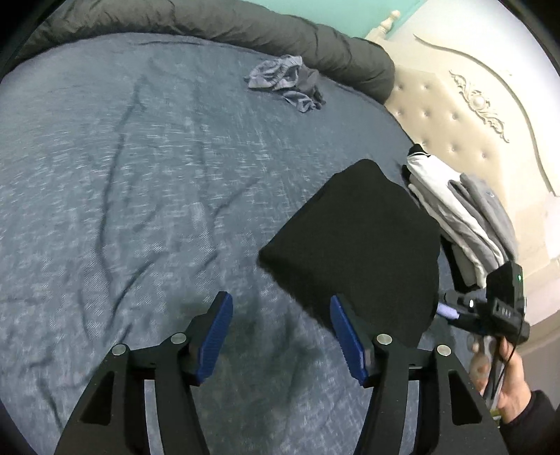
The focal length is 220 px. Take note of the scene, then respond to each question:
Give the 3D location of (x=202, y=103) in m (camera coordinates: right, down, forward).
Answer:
(-0.122, -0.213, 0.281)

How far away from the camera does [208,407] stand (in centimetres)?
13.6

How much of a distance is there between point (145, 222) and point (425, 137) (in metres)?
0.965

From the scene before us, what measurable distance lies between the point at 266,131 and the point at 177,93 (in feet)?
0.542

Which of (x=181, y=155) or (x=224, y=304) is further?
(x=181, y=155)

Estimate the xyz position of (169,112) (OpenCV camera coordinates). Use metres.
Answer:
(-0.155, -0.178, 0.242)

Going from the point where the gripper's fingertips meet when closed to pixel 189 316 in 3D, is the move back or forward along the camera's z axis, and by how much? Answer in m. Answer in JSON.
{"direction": "forward", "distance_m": 0.036}

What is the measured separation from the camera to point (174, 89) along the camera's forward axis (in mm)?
268

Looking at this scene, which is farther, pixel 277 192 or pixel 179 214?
pixel 277 192

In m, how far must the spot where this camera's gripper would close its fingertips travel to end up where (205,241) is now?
0.102

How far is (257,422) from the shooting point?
14.3cm

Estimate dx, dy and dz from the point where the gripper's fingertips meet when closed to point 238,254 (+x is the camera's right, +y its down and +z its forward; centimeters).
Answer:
(-4.1, -2.0, 7.9)

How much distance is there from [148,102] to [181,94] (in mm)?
62

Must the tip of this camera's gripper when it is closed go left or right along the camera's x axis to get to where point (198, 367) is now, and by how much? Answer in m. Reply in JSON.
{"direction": "left", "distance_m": 0.028}

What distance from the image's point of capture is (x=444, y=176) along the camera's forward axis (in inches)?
15.67

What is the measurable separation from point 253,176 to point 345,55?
28.30 inches

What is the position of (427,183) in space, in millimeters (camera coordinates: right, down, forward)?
(349, -133, 424)

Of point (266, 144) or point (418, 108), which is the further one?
point (418, 108)

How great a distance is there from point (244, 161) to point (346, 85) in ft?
2.361

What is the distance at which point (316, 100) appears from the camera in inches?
17.77

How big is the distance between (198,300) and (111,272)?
0.269 feet

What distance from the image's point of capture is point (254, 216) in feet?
0.766

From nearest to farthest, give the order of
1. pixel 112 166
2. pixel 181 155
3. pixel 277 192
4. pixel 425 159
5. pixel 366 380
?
pixel 366 380
pixel 112 166
pixel 181 155
pixel 277 192
pixel 425 159

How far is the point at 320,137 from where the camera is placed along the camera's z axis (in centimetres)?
37.8

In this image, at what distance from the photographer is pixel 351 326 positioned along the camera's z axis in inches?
3.33

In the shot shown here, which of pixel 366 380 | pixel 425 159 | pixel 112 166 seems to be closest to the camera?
pixel 366 380

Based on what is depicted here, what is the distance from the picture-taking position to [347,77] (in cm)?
64.0
